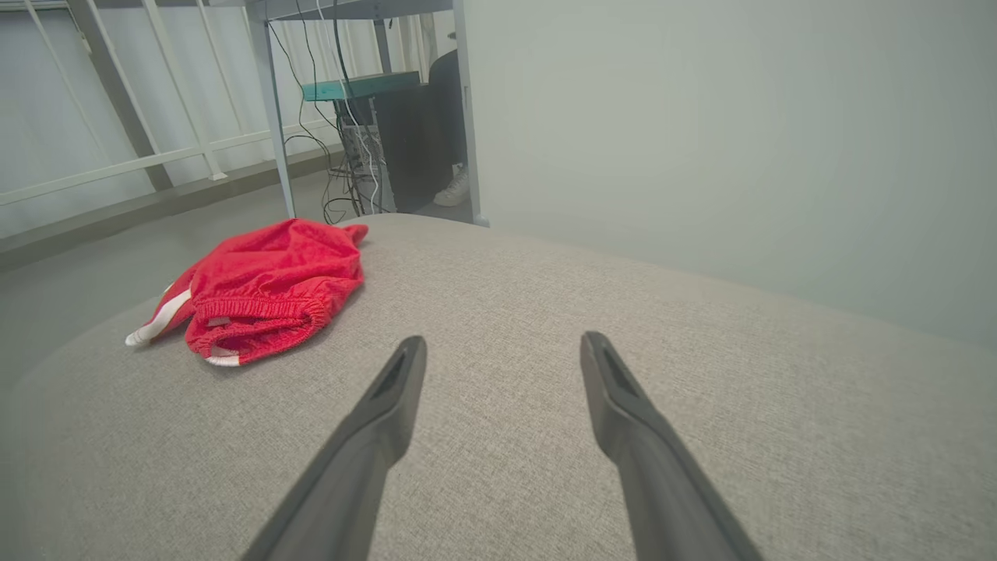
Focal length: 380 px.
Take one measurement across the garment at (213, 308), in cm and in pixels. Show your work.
True size ≈ 22.7 cm
Edge pixels: (126, 336), (360, 262)
Size in the image = sqrt((360 - 126)^2 + (336 - 262)^2) = 245 px
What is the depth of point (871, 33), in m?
0.407
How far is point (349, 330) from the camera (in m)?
0.327
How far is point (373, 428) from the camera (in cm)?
7.7
